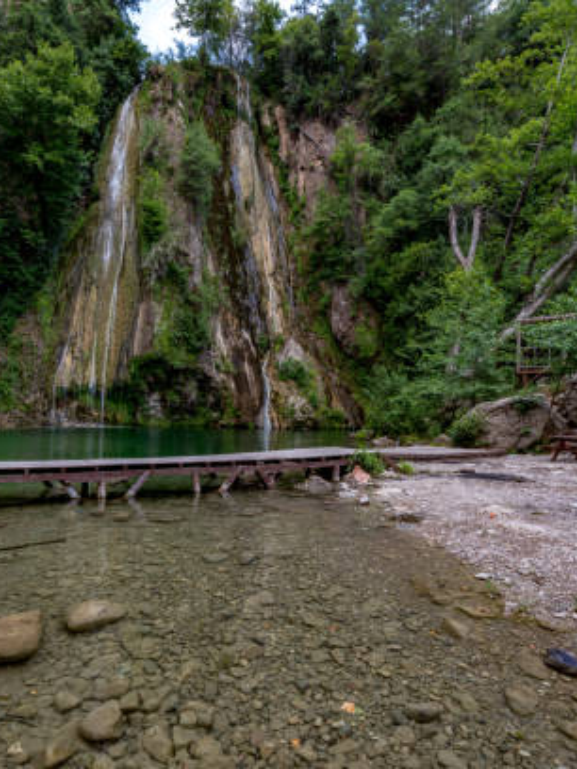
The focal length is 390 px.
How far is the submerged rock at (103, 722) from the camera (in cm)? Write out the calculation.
Endpoints: (78, 722), (124, 722)
Physical size: about 24.2 cm
Size in the image = 124 - 78 = 46 px
Depth = focal length * physical size / size in the image = 390 * 24.2 / 46 = 205.2 cm
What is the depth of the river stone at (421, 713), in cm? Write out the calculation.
Endpoints: (403, 713), (444, 712)
Physical size: about 21.5 cm
Size in the image = sqrt((444 - 403)^2 + (713 - 712)^2) = 41 px
Depth = focal length * physical size / size in the image = 390 * 21.5 / 41 = 204.5 cm
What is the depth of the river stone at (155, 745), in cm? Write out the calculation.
Endpoints: (160, 723), (160, 762)
Physical size: about 20.0 cm
Size in the image = 762 - 723 = 39 px
Depth = focal length * physical size / size in the image = 390 * 20.0 / 39 = 200.0 cm
